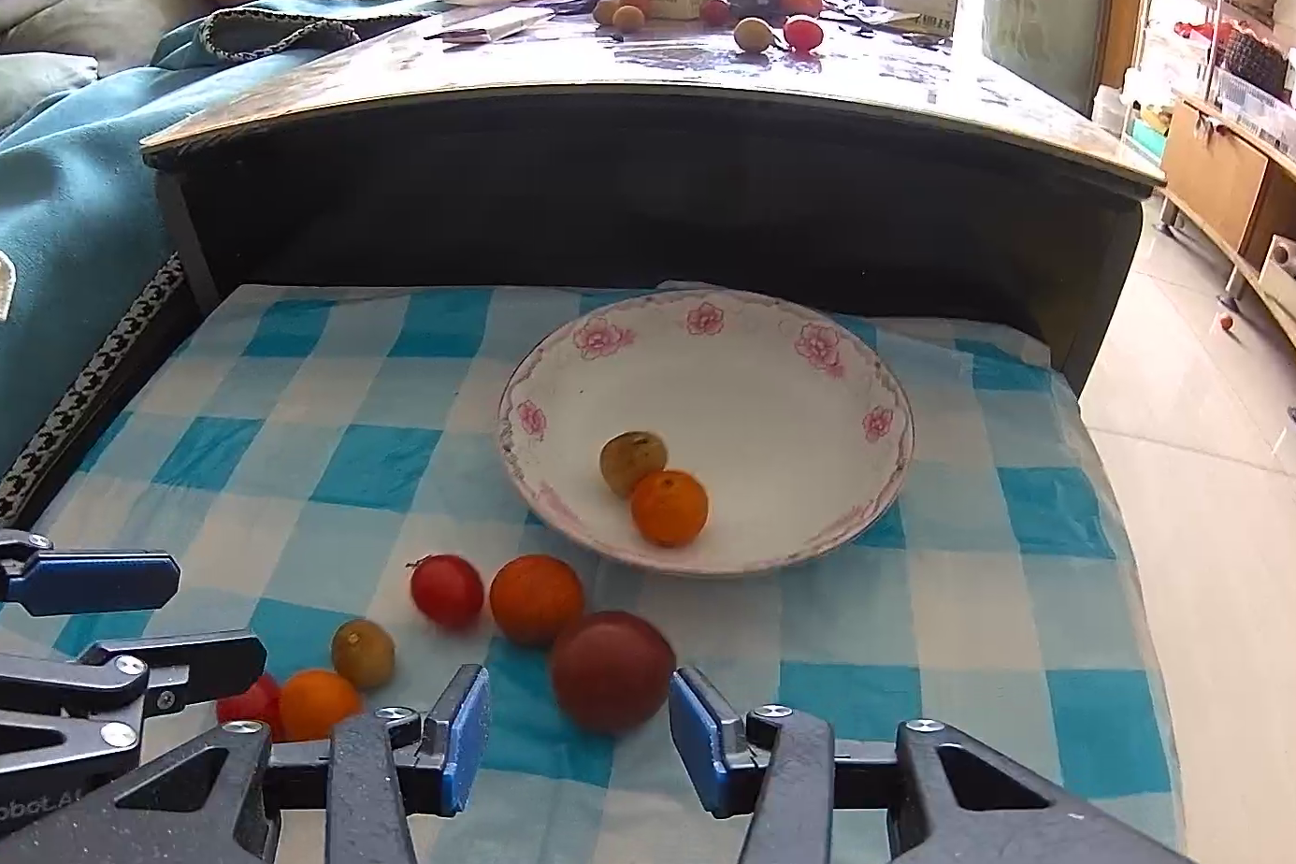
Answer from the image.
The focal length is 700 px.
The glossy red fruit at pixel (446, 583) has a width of 2.9 centimeters.
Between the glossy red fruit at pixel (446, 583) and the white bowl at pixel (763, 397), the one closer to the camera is the glossy red fruit.
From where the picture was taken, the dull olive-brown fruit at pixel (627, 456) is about 29.0 centimeters away.
